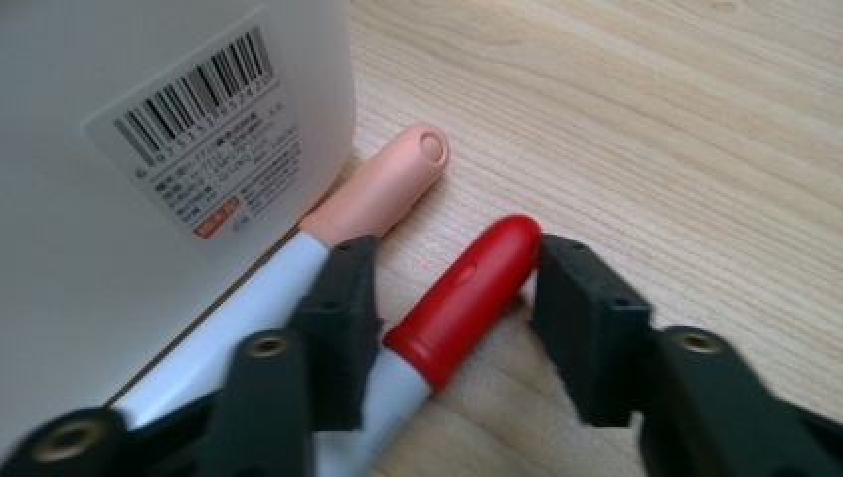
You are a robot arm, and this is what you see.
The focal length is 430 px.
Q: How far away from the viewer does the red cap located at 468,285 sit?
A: 87 millimeters.
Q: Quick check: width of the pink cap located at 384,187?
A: 16 millimeters.
